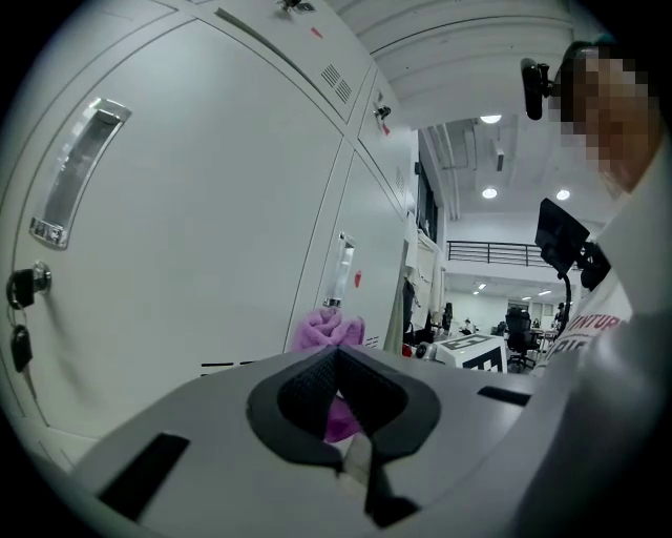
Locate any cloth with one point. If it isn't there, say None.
(331, 329)

